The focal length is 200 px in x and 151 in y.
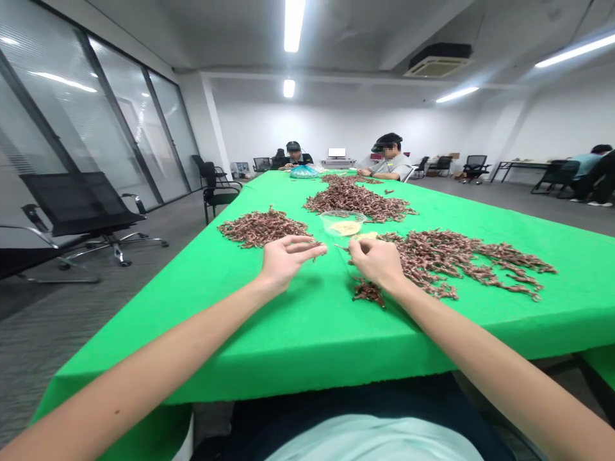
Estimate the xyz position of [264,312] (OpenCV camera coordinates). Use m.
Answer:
(-0.066, 0.170, 0.321)

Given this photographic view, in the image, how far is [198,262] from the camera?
47.7 cm

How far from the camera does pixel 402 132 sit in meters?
6.630

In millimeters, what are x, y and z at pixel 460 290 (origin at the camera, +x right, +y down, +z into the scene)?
(280, 146, 359)

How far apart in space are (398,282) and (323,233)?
0.345 metres

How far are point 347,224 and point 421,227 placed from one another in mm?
241

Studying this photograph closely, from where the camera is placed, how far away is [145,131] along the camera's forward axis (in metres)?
5.629

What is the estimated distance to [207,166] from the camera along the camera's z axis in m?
2.271

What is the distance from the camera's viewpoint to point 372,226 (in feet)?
2.186

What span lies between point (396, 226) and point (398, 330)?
46.0 centimetres

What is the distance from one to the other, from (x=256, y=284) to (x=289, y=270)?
0.175 feet

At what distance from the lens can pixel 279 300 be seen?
1.133 feet

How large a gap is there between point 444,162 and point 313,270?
939.9 centimetres

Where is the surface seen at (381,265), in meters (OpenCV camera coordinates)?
(0.117, 0.072, 0.314)

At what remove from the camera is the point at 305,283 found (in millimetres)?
390

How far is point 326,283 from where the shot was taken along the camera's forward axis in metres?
0.387

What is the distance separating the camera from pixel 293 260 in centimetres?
32.3
